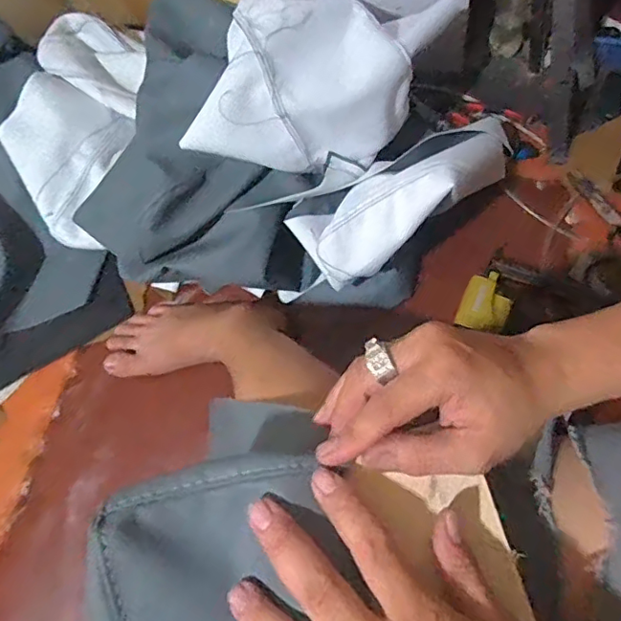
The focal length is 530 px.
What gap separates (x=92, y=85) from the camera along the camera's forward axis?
0.82m

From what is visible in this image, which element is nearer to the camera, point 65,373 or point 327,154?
point 327,154

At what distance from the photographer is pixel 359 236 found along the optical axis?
0.64 m

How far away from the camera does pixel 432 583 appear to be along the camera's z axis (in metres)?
0.29

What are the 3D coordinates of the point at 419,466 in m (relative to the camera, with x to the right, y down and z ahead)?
(0.065, 0.084, 0.317)

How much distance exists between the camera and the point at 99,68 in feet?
2.83

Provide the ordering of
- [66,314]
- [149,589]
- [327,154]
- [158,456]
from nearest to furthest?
1. [149,589]
2. [327,154]
3. [158,456]
4. [66,314]

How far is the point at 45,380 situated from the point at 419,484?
64.6 cm

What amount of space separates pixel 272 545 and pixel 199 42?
637 millimetres

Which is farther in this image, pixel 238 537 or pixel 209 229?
pixel 209 229

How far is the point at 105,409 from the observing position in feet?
2.58

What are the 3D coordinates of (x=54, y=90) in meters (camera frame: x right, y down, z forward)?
(-0.380, -0.339, 0.813)

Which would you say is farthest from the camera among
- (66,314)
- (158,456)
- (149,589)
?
(66,314)

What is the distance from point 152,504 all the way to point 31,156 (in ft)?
2.15

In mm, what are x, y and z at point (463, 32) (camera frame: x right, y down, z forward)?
(253, -463, 786)

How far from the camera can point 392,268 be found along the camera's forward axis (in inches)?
28.48

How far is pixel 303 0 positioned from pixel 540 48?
45.0cm

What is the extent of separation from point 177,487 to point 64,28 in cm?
83.9

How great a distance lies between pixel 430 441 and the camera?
31.5 cm

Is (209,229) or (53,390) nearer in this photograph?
(209,229)

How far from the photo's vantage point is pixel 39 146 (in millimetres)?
800

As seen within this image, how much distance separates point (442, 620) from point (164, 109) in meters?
0.65

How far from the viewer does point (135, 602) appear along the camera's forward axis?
32.1cm
